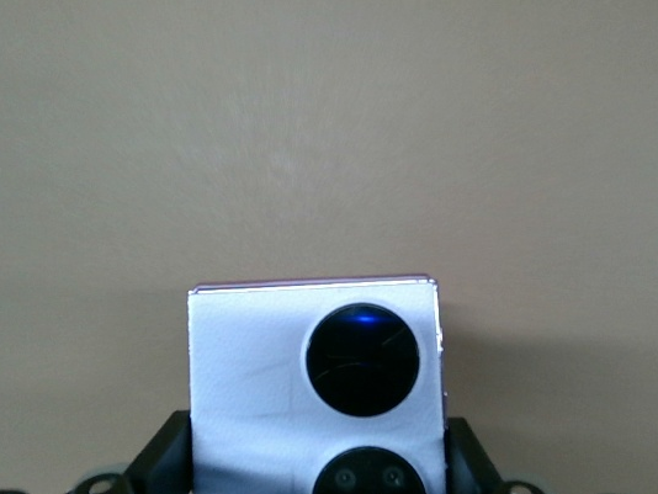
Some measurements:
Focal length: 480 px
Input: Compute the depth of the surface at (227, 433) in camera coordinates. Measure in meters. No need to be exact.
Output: 0.14
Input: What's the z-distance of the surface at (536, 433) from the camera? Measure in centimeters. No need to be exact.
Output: 20
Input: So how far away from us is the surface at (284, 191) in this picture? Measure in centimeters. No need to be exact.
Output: 21
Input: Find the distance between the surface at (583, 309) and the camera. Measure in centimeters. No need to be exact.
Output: 20
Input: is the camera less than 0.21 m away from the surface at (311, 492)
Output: yes
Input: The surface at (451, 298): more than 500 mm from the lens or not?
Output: no
